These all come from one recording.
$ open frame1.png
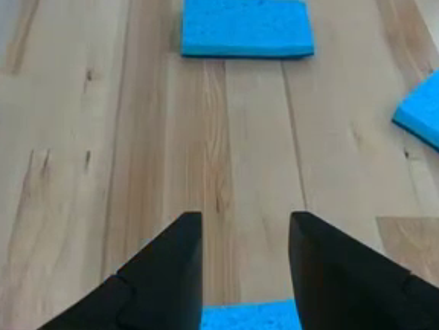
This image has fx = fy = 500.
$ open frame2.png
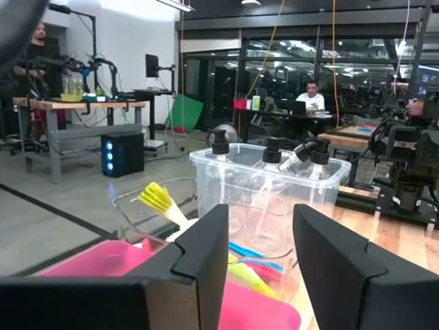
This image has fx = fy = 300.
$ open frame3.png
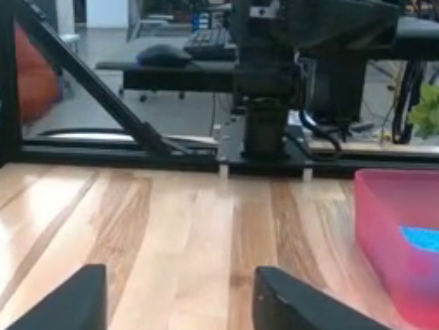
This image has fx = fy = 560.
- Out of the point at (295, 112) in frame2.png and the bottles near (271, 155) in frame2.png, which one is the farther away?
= point at (295, 112) in frame2.png
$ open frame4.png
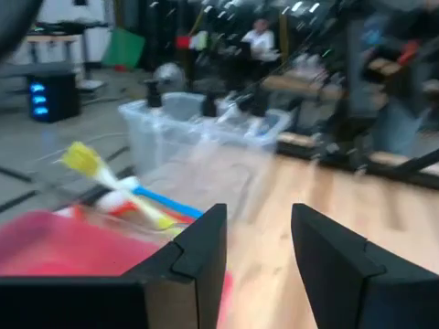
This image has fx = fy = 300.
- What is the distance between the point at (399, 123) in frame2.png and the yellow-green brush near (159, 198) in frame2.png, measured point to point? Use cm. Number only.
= 51.2
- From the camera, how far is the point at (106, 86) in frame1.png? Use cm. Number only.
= 34.9
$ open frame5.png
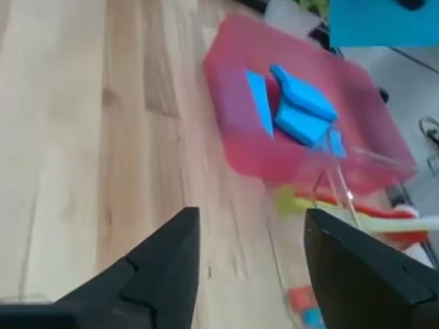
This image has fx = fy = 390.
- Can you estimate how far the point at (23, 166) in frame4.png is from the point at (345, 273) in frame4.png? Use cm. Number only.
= 278.8
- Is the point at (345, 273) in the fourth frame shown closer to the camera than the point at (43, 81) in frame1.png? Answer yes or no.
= Yes
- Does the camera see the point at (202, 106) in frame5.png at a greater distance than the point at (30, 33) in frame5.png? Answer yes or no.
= Yes
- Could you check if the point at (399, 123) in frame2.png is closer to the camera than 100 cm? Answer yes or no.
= Yes
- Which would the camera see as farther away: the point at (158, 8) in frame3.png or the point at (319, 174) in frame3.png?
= point at (158, 8) in frame3.png
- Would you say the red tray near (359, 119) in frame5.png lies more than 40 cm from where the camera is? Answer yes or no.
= Yes
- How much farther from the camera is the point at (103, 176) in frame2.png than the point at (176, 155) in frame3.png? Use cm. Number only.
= 294.1
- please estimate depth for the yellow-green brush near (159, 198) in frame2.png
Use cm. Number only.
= 41.4
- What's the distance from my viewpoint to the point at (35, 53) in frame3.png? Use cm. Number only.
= 80.3
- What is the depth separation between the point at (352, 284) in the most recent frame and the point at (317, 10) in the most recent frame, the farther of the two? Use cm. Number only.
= 48.4
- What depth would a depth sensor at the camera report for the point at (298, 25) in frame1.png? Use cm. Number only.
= 38.1
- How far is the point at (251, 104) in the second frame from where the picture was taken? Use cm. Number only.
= 438.9
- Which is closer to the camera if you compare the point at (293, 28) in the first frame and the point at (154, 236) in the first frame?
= point at (154, 236) in the first frame
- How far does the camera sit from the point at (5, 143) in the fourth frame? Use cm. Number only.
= 274.7
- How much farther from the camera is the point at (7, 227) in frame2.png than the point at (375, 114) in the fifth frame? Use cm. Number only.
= 177.7
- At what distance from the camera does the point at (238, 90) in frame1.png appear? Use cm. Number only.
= 35.5
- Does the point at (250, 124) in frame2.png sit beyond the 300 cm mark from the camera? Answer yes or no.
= Yes
